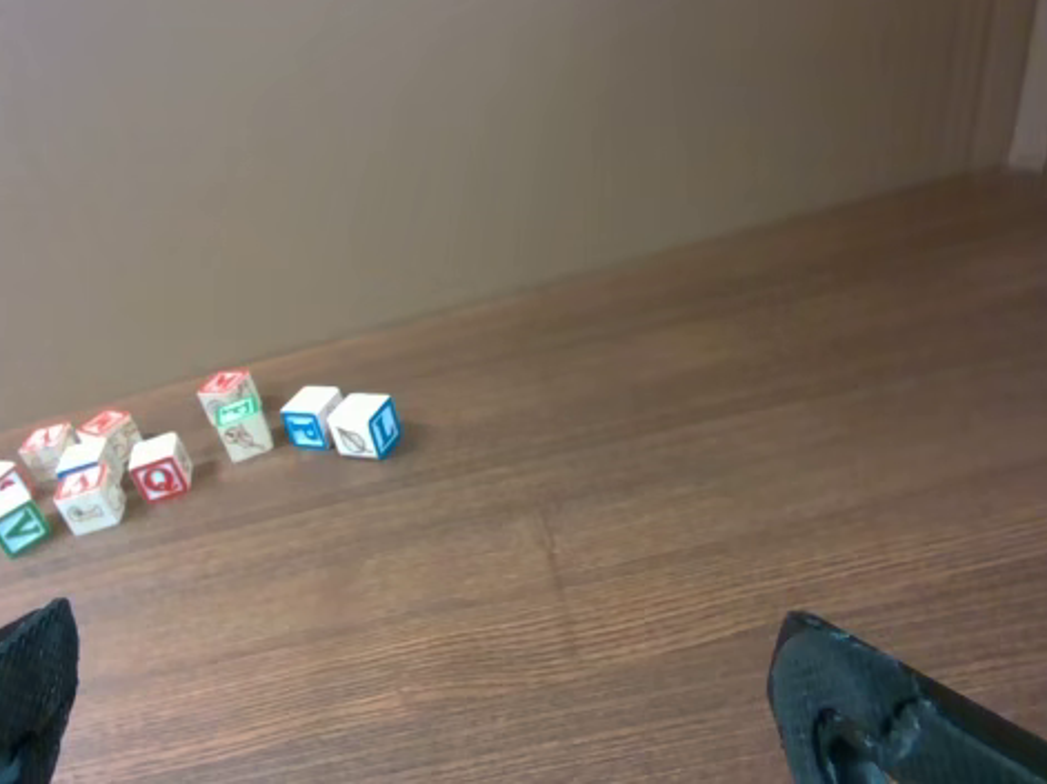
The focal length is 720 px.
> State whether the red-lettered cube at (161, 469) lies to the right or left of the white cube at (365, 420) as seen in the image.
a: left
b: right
a
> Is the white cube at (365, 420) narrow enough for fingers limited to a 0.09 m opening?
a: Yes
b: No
a
